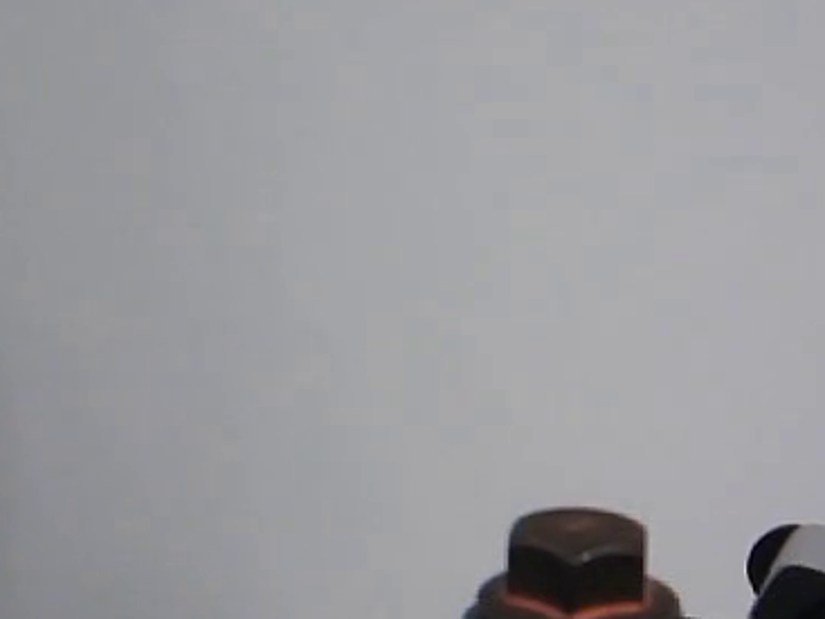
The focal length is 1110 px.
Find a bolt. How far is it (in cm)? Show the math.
Location: (574, 559)
Edge pixels: (509, 561), (644, 561)
Apparent size = 644 - 509 = 135 px
Real size ≈ 1.3 cm
Distance from the camera = focal length · real size / apparent size = 1110 · 1.3 / 135 = 10.7 cm
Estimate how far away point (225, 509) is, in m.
0.825
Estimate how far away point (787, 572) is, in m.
0.227
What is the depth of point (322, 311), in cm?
78.0
